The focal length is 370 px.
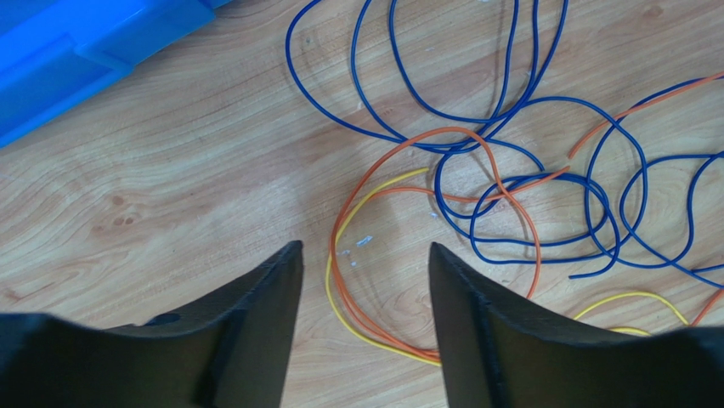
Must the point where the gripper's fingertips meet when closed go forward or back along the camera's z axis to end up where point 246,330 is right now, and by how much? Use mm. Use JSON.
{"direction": "back", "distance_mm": 69}

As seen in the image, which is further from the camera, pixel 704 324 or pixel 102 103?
pixel 704 324

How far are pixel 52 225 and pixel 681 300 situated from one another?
0.338 meters

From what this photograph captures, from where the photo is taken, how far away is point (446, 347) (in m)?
0.114

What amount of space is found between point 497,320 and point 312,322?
14.1 centimetres

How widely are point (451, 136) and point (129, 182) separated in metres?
0.162

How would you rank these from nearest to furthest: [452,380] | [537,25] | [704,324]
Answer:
1. [452,380]
2. [537,25]
3. [704,324]

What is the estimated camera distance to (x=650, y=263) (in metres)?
0.197

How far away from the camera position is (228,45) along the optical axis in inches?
6.70

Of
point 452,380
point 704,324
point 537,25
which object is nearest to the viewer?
point 452,380

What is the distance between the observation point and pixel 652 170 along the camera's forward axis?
0.188 meters

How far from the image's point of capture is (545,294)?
19.9cm

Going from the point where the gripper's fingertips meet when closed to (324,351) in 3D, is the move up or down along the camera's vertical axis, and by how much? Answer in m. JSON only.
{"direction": "down", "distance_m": 0.061}

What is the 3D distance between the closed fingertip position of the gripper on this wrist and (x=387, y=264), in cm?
4.7

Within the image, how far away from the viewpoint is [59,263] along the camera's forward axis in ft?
0.616

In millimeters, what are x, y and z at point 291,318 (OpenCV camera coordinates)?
(-26, 38, 125)

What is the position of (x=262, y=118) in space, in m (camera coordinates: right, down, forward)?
(-0.051, -0.043, 0.177)

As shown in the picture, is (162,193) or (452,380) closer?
(452,380)

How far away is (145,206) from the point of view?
183 mm

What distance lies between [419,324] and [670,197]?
148 millimetres

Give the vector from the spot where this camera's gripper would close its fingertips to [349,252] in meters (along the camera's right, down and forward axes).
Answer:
(-0.008, 0.005, 0.042)

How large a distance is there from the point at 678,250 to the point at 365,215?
17.1cm

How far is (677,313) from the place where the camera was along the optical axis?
202 millimetres

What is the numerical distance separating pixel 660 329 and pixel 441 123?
0.565 feet

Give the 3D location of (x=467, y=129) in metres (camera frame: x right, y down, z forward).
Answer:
(0.049, -0.038, 0.179)

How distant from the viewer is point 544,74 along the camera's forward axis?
17.7cm
